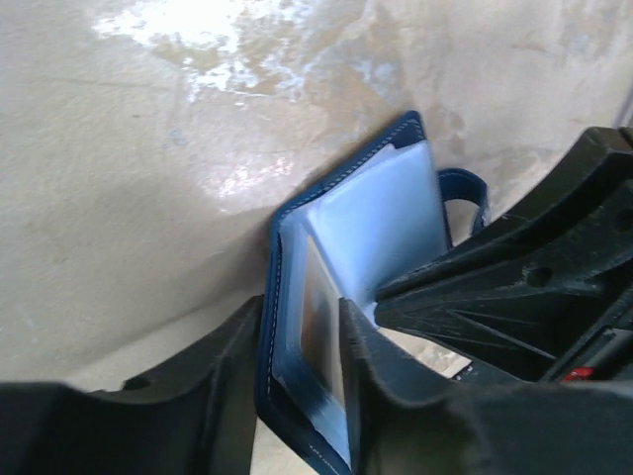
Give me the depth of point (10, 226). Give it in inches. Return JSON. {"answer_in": 4.2}
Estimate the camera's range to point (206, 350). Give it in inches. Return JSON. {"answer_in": 3.6}
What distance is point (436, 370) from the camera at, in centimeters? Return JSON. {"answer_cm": 29.0}
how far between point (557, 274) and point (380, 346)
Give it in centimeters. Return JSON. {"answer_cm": 8.5}
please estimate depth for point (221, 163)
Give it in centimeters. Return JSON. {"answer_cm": 13.6}
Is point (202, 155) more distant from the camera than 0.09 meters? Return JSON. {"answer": true}
